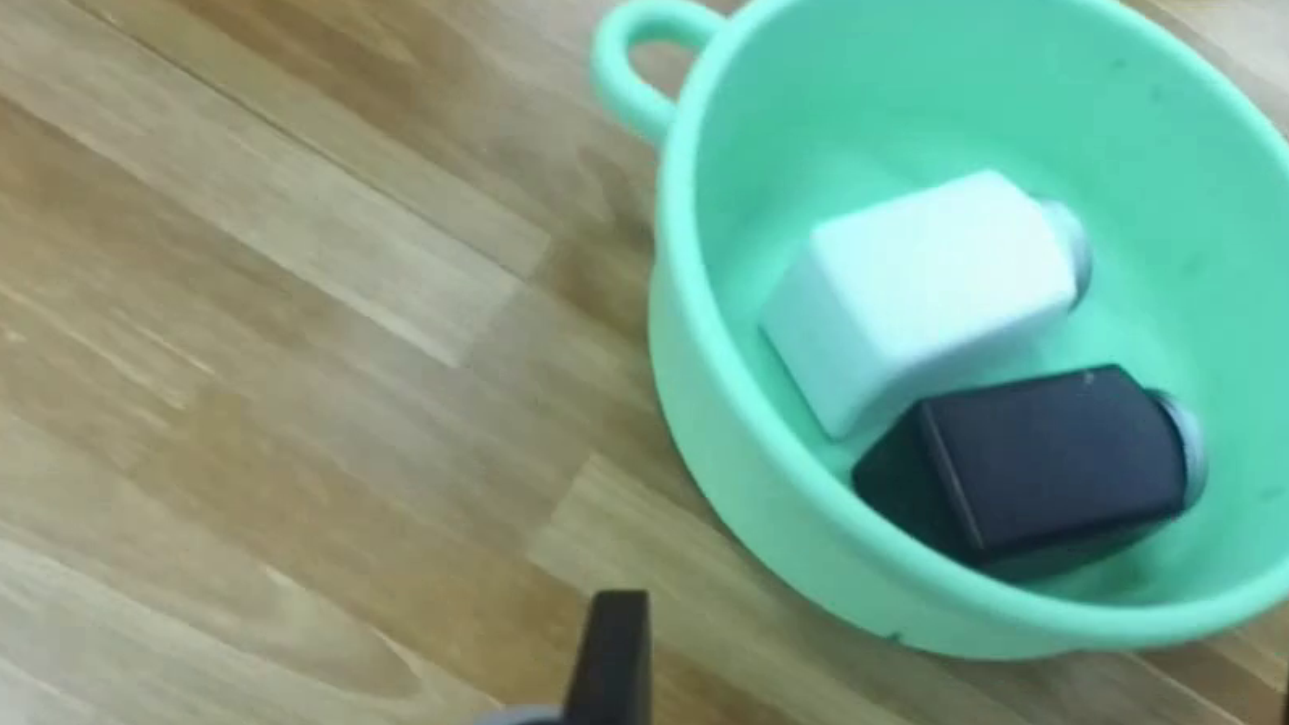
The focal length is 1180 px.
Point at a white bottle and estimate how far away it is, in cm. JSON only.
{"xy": [932, 276], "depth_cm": 24.1}
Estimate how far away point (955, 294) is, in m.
0.241
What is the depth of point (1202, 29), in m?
0.365
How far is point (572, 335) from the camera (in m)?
0.258
